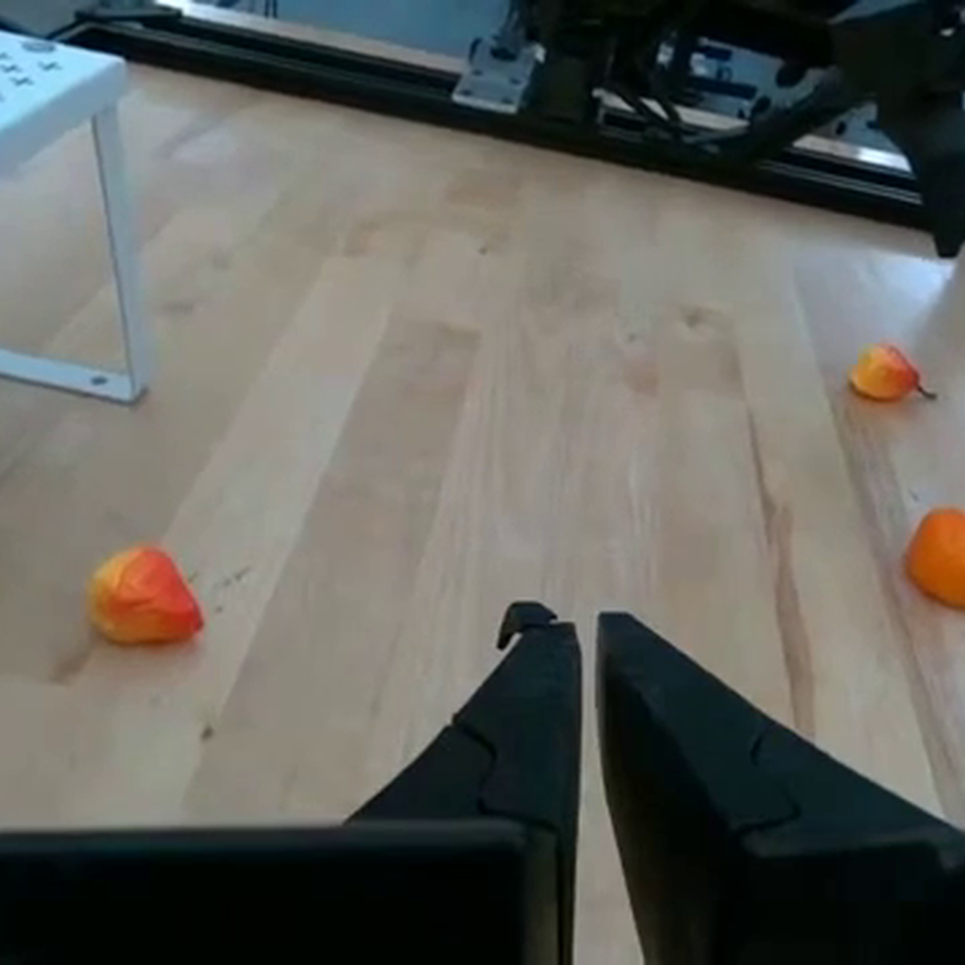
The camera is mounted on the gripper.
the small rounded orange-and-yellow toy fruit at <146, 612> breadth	3.1 cm
